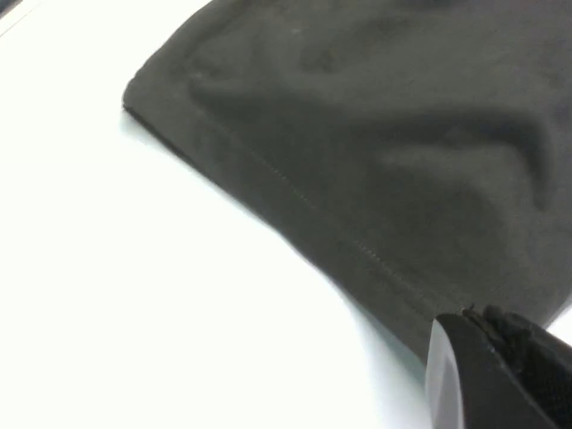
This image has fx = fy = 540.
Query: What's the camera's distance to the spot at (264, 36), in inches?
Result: 11.8 inches
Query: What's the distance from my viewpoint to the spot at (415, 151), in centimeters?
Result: 27.3 centimeters
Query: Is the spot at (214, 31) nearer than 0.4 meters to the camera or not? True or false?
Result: true
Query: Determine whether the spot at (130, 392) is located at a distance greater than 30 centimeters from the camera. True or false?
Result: false
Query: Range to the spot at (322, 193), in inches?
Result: 10.6 inches
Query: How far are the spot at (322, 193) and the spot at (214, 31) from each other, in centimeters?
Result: 10.6 centimeters
